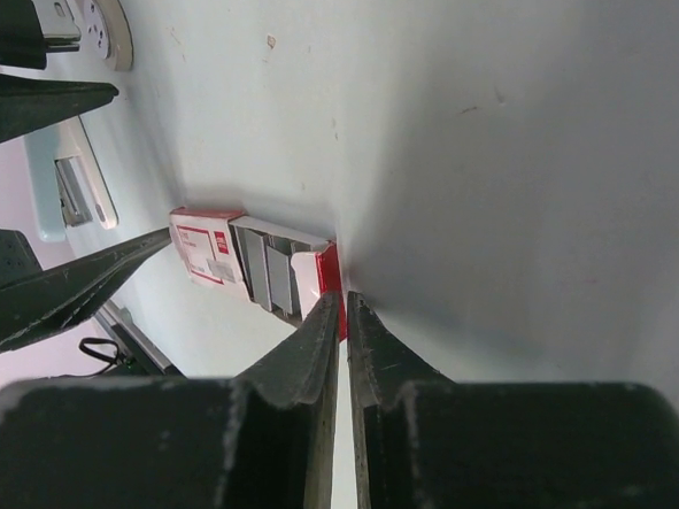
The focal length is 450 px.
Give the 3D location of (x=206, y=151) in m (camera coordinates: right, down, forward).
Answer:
(-0.059, -0.046, 0.201)

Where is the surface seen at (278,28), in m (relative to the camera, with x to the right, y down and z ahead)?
(-0.018, -0.067, 0.133)

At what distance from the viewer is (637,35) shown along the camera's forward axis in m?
0.067

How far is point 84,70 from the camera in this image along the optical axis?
29.7 cm

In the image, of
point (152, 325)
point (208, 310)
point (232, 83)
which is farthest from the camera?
point (152, 325)

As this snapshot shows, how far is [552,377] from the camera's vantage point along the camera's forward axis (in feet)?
0.336

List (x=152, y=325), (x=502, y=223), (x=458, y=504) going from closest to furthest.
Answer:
(x=458, y=504)
(x=502, y=223)
(x=152, y=325)

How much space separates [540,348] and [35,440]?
0.098 metres

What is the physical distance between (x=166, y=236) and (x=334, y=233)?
13.2cm

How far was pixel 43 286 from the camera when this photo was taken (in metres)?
0.197

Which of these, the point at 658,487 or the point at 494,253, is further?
the point at 494,253

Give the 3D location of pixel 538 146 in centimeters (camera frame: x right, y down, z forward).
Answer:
(3.8, -2.1, 8.5)

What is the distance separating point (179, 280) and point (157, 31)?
0.522ft

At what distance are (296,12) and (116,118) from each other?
0.671 feet

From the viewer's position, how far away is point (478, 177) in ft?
0.322

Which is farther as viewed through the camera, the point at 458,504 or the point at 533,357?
the point at 533,357

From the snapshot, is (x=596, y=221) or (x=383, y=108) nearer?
(x=596, y=221)

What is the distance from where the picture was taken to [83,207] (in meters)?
0.350

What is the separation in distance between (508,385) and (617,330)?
0.067 meters

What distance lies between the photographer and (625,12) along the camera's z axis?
67mm

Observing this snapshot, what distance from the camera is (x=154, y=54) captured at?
0.206 metres

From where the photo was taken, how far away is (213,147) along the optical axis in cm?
19.4

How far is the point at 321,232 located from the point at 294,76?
0.165ft
